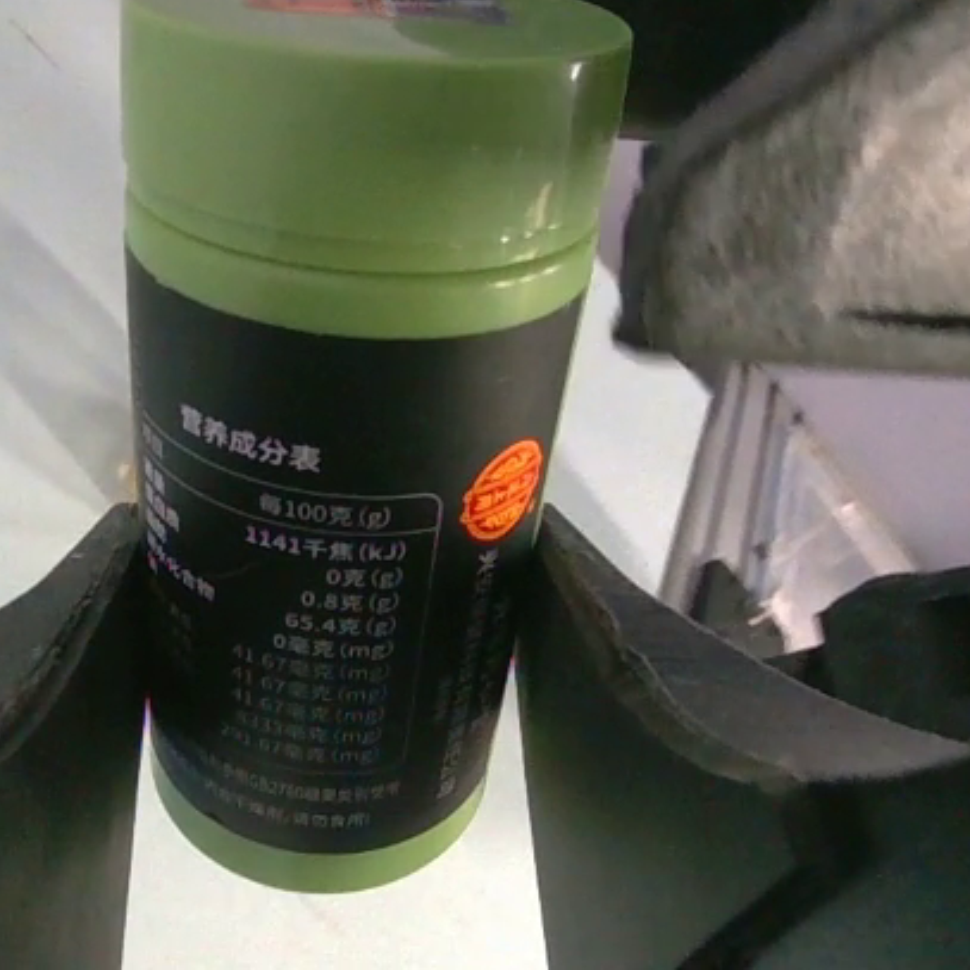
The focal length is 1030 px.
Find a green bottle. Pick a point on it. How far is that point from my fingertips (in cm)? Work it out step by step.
Where the fingertips would meet: pixel (349, 530), depth ≈ 14.9 cm
Green bottle: pixel (370, 110), depth ≈ 8.0 cm
Forward = object depth − fingertip depth = 8.0 − 14.9 = -6.9 cm
Right of the fingertips ≈ 0.2 cm
Down from the fingertips ≈ -4.2 cm
Straight-line distance = √(forward² + right² + down²) = √((-6.9)² + 0.2² + (-4.2)²) = 8.1 cm
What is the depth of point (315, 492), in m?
0.099
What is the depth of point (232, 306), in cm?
9.1
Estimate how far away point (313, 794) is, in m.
0.118
